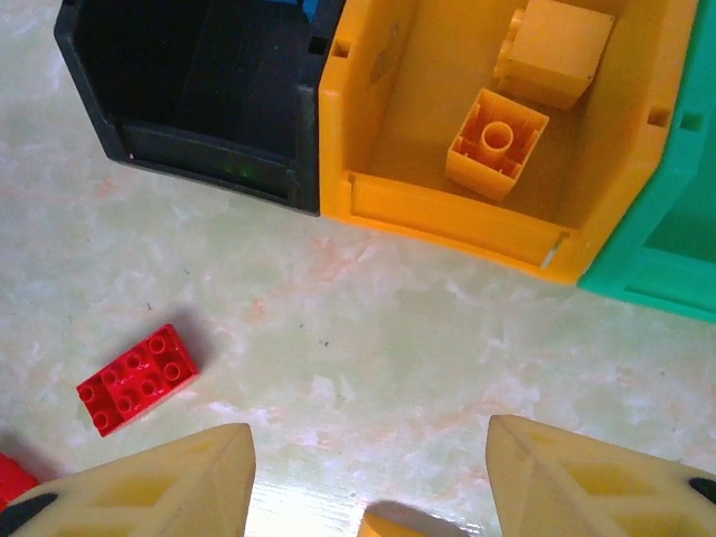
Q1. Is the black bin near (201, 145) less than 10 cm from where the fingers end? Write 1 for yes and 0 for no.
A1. 0

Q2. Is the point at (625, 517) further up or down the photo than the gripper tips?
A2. down

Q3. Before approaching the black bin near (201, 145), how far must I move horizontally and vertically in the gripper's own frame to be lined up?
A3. left: 7.8 cm, then up: 3.9 cm

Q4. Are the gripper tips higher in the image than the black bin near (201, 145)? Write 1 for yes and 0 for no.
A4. 0

